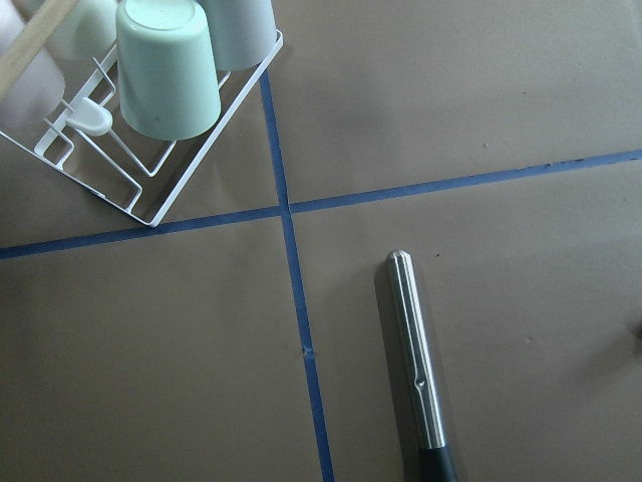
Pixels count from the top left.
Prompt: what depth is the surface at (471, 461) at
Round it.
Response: 42 centimetres

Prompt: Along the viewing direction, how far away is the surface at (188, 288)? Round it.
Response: 43 centimetres

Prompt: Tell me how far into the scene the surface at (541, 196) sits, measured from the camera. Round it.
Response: 46 centimetres

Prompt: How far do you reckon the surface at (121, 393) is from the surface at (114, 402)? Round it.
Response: 1 centimetre

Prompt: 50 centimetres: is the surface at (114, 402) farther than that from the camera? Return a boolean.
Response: False

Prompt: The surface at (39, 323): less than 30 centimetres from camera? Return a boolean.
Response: False

